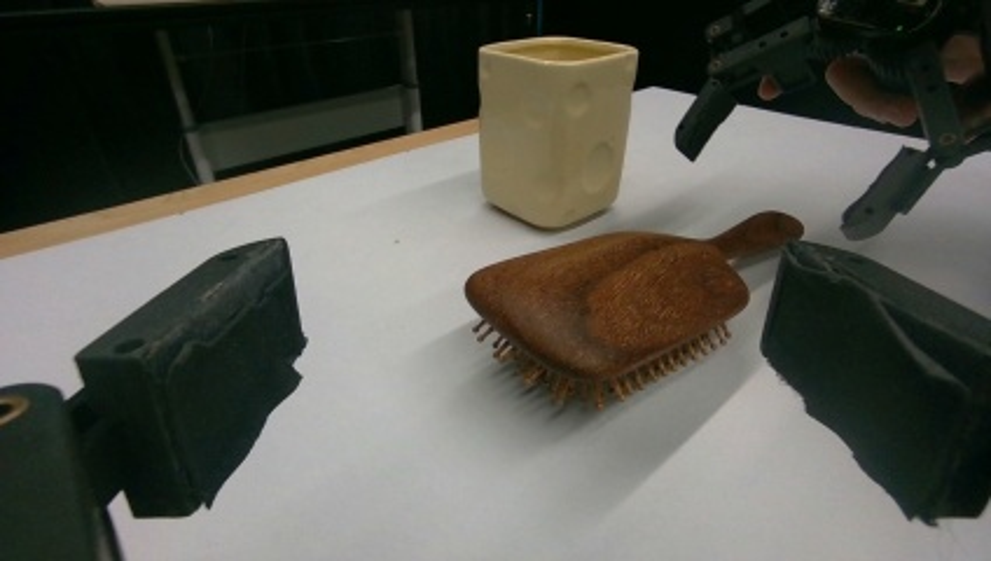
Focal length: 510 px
If this photo were printed on thin paper and viewed through the back against a light, would the narrow handle appear to the right or left of the wooden hairbrush?
Answer: Left
To move the narrow handle toward the frame edge it is already nearest, should the wrist yaw right or left?
Answer: Left
